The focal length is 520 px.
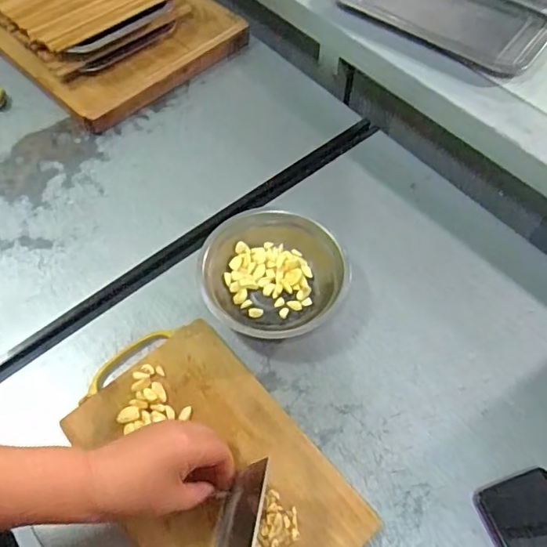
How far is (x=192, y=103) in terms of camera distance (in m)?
0.78

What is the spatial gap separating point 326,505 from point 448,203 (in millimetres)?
432

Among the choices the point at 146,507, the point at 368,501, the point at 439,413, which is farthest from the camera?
the point at 439,413

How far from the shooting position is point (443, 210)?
0.71m

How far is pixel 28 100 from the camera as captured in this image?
0.78 metres

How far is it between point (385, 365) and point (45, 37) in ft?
2.06

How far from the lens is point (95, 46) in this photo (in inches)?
28.67

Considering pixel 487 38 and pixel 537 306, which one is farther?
pixel 487 38

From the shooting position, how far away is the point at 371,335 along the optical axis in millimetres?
597

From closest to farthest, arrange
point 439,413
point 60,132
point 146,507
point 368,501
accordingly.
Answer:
point 146,507
point 368,501
point 439,413
point 60,132

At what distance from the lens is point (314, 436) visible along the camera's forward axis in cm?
53.3

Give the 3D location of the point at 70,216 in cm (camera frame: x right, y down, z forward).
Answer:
(-26.1, -7.3, 67.3)

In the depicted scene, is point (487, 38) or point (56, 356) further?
point (487, 38)

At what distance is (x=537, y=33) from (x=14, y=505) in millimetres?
849

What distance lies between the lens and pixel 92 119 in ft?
2.39

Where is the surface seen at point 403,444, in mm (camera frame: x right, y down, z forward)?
(131, 173, 530)

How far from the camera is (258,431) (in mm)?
522

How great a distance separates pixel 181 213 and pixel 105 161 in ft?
0.46

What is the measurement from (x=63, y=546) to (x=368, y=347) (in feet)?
1.18

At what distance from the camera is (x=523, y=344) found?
0.59m

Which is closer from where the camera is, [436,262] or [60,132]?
[436,262]

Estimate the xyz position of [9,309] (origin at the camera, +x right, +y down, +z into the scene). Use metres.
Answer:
(-0.308, 0.042, 0.611)

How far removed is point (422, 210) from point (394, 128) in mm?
215
